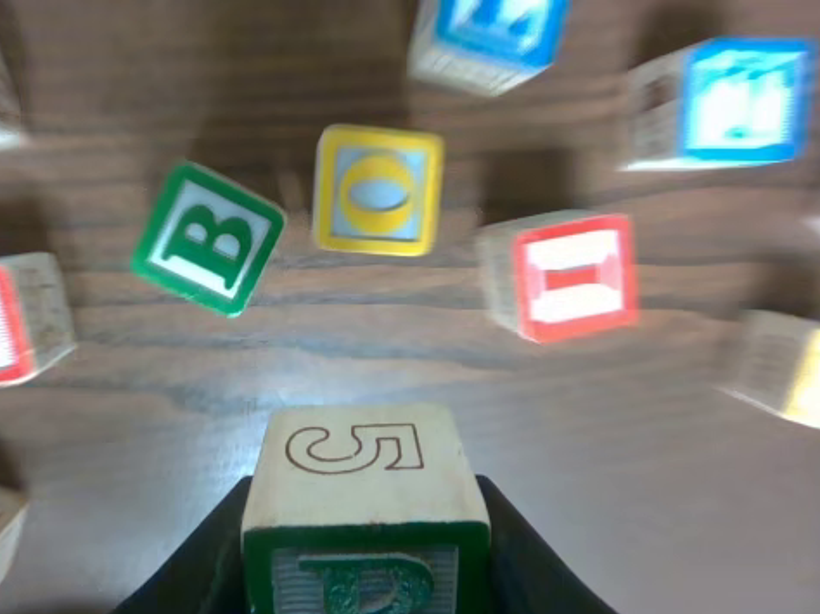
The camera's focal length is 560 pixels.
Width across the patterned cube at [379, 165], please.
1.2 in
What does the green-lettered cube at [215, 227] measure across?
1.1 in
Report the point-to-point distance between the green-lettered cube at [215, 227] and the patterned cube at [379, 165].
1.7 in
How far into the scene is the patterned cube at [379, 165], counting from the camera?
5.4 in
